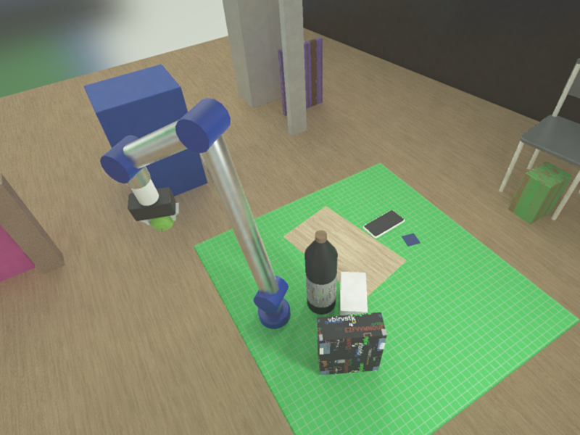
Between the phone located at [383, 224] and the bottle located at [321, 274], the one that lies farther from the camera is the phone.
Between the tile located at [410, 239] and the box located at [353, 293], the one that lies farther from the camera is the tile.
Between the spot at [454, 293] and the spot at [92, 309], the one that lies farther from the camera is the spot at [92, 309].
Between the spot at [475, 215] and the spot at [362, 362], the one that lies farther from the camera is the spot at [475, 215].
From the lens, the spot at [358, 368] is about 101.9 centimeters away.
